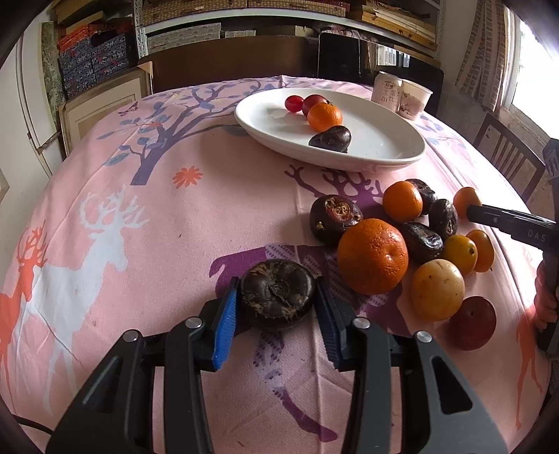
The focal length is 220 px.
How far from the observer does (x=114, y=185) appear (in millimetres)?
191

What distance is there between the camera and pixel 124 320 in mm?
108

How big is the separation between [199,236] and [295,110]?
24.8 cm

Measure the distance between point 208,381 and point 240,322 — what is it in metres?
0.042

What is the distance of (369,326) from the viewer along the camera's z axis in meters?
0.070

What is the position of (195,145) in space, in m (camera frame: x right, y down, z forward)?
(-0.100, -0.103, 0.237)

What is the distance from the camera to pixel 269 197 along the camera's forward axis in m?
0.182

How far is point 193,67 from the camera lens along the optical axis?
79.5 cm

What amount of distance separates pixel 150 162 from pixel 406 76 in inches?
80.72

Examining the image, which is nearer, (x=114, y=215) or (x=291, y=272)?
(x=291, y=272)

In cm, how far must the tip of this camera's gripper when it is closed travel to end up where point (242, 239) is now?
4.5

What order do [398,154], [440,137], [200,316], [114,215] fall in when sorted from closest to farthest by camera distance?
[200,316] → [114,215] → [398,154] → [440,137]

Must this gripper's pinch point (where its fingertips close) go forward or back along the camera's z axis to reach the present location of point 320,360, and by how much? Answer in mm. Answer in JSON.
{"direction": "back", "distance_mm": 27}

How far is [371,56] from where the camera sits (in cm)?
173.6

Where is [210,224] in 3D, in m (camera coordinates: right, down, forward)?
(-0.052, -0.004, 0.162)

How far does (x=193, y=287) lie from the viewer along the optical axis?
129mm

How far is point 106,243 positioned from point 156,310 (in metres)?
0.084

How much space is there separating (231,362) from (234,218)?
0.106 m

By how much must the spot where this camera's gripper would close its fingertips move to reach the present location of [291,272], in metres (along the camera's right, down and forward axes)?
(0.008, -0.012, -0.019)

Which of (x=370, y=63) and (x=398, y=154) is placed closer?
(x=398, y=154)

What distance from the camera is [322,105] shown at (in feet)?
0.751

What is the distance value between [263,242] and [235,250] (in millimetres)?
21

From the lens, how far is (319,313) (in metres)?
0.098

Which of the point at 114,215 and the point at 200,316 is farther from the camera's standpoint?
the point at 114,215

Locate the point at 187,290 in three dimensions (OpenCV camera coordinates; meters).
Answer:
(-0.058, 0.040, 0.128)

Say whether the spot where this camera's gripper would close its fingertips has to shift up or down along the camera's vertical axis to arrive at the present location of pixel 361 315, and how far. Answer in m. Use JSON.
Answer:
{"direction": "down", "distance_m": 0.019}

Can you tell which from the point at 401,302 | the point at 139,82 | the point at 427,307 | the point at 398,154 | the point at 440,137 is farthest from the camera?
the point at 139,82
